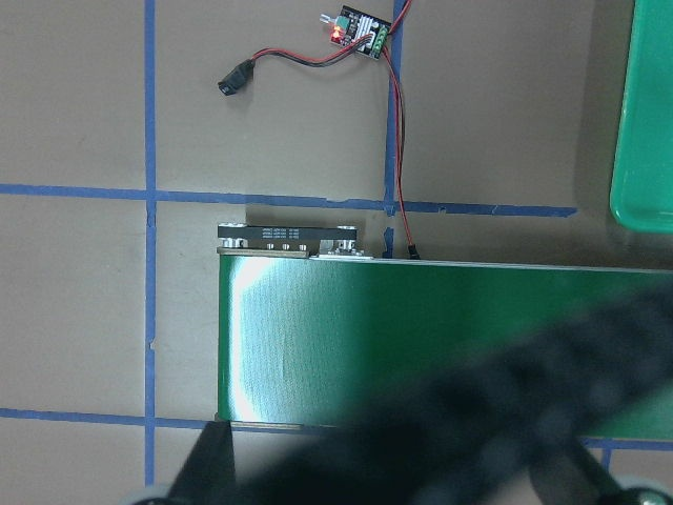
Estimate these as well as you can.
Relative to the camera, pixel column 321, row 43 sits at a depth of 47 cm.
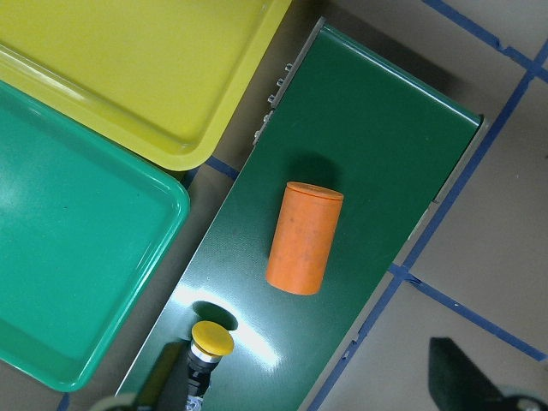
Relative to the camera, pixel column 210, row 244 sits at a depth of 34 cm.
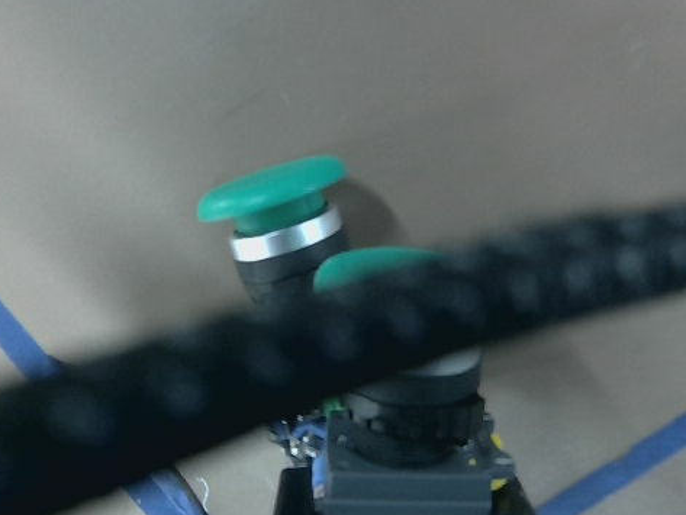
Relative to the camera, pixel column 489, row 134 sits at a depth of 19 cm.
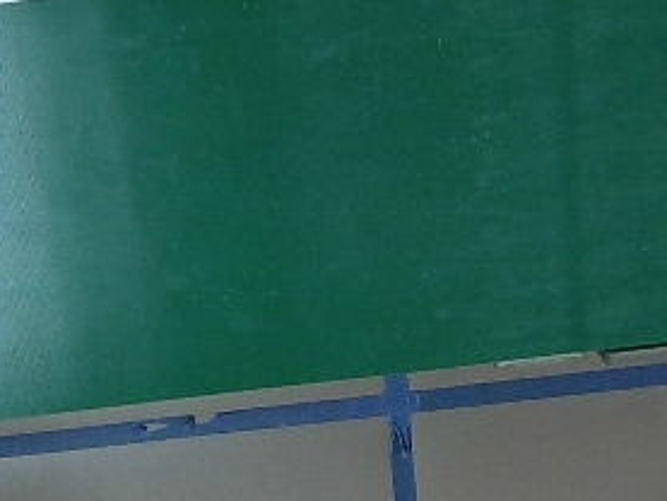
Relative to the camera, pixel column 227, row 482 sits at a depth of 49 cm.
